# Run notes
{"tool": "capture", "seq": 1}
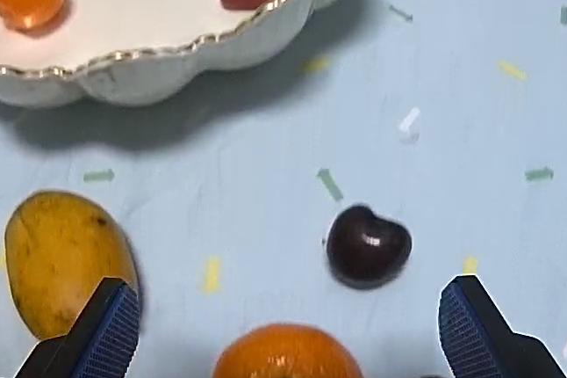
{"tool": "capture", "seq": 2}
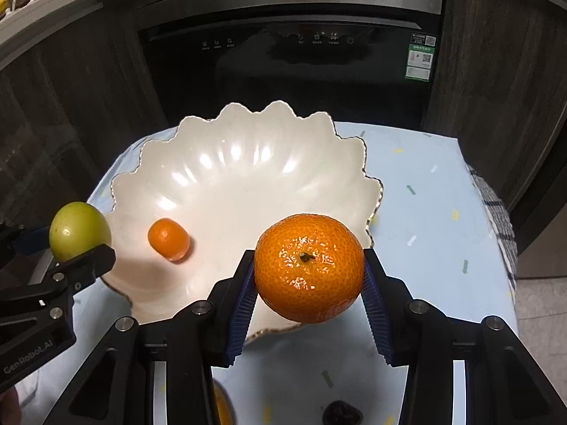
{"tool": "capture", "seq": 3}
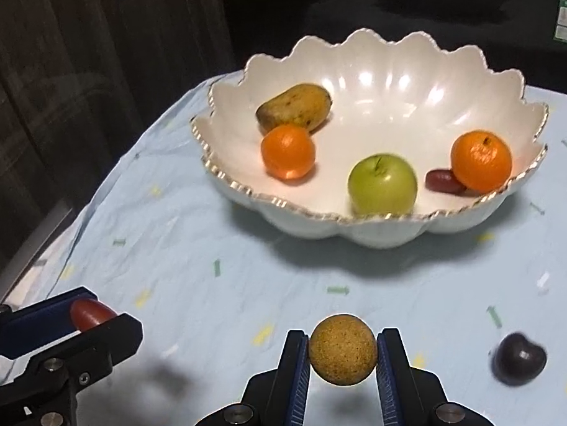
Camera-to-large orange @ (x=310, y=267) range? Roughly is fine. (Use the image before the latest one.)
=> About 91 millimeters
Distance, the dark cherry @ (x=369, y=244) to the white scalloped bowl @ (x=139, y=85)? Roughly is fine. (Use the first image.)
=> About 101 millimeters
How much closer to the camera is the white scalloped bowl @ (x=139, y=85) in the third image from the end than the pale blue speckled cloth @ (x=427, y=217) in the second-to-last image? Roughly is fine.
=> 78 millimeters
